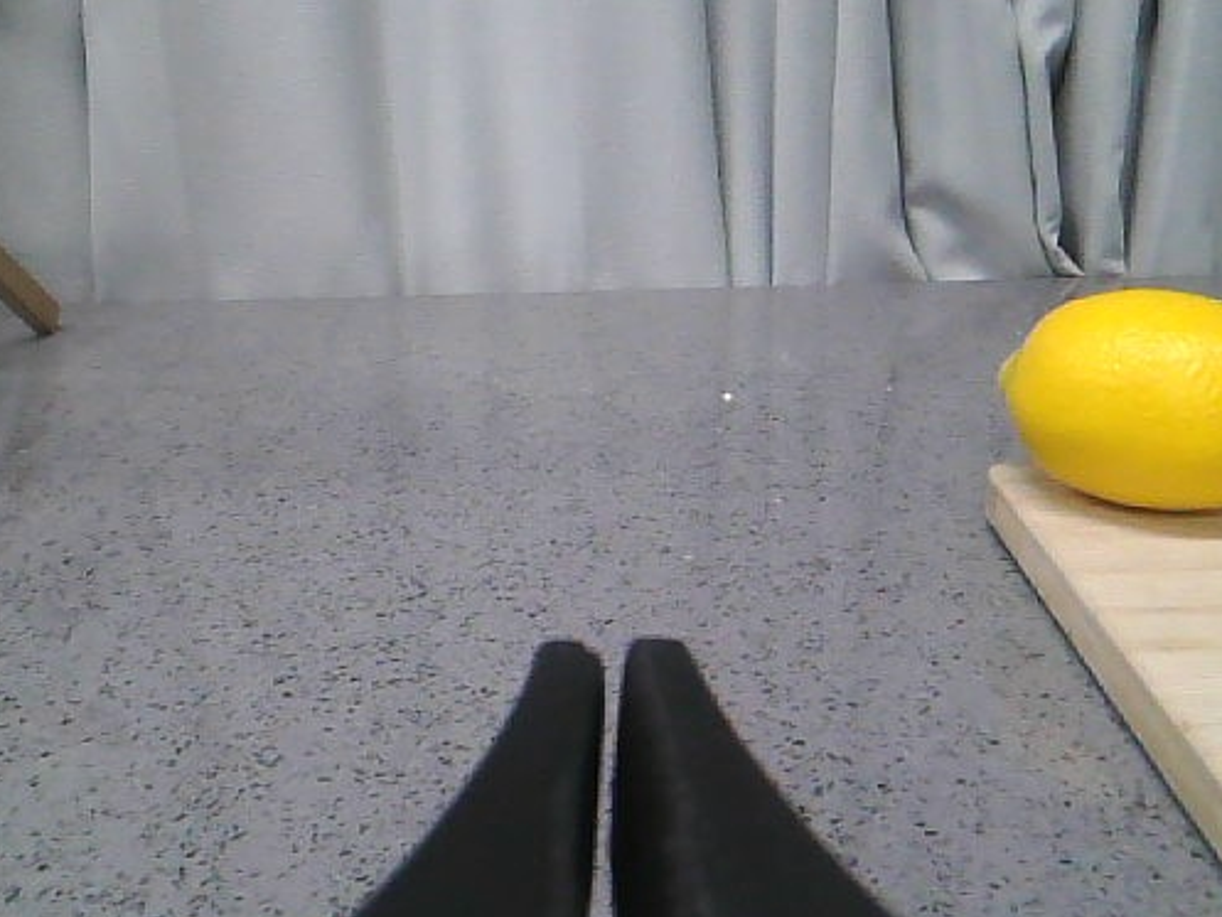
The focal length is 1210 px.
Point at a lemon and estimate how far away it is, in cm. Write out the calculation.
Pixel: (1156, 399)
Opposite edges: (1171, 291), (1171, 507)
Span in the image = 507 - 291 = 216 px
Real span ≈ 6.3 cm
Depth = focal length × real span / span in the image = 1210 × 6.3 / 216 = 35.3 cm
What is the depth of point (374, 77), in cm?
69.5
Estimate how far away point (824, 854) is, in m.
0.07
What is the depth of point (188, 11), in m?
0.67
